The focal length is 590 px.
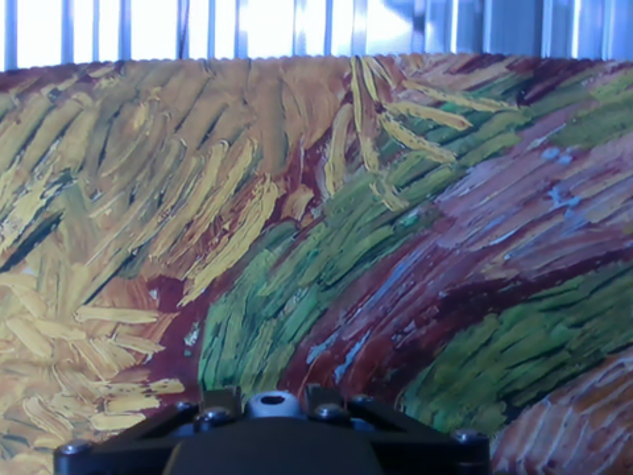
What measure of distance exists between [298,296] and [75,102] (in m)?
0.201

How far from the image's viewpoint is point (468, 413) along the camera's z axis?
0.418m

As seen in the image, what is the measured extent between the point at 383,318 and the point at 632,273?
0.168 metres

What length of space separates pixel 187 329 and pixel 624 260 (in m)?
0.299

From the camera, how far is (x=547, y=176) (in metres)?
0.408

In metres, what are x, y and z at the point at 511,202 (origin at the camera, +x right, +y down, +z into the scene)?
(0.130, -0.024, 0.409)

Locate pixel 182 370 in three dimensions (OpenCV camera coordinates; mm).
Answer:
(-94, 93, 414)

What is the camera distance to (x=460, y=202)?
1.340ft

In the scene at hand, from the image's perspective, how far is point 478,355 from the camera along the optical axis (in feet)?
1.365

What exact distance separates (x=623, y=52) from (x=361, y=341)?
257 millimetres

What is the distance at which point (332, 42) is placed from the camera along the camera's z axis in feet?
1.316

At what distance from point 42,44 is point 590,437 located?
456mm

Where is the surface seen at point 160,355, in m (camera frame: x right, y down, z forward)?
(-0.109, 0.083, 0.412)

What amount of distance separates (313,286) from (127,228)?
13.4cm

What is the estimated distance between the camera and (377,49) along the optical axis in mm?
402

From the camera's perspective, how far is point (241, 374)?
41.5cm

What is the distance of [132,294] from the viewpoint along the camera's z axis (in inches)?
16.08

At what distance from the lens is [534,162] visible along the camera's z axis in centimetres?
40.7
